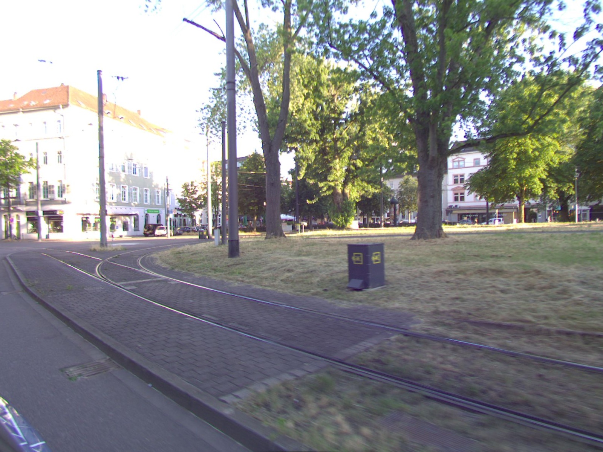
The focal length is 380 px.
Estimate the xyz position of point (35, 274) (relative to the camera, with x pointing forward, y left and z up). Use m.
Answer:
(12.29, 8.63, -1.52)

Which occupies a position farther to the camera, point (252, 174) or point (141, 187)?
point (141, 187)

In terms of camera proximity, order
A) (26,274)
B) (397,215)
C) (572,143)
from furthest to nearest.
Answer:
(397,215)
(572,143)
(26,274)

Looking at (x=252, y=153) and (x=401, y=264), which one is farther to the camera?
(x=252, y=153)

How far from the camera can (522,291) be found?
20.5ft

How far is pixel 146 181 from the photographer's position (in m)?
64.6

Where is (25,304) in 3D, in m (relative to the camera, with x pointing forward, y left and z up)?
(7.95, 5.78, -1.61)

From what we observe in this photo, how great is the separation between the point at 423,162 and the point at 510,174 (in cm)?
3090

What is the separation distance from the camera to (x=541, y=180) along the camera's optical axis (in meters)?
38.9

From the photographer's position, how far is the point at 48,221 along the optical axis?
51.4 metres

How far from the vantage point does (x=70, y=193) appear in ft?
162

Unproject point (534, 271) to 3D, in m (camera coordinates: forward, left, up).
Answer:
(7.17, -4.47, -0.85)

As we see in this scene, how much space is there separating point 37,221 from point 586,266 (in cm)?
5345

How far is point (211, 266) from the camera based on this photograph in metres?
12.1

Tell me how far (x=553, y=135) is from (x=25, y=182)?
5984 cm

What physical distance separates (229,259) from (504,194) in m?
35.6

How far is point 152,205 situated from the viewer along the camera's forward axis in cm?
6592

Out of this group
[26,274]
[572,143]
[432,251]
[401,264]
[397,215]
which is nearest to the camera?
[401,264]

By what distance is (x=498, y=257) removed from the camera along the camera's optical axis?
939 centimetres

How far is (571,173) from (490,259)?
121 ft

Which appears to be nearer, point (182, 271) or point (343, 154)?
point (182, 271)

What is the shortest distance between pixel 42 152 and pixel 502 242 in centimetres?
5694

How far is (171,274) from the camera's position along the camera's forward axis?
1193 cm
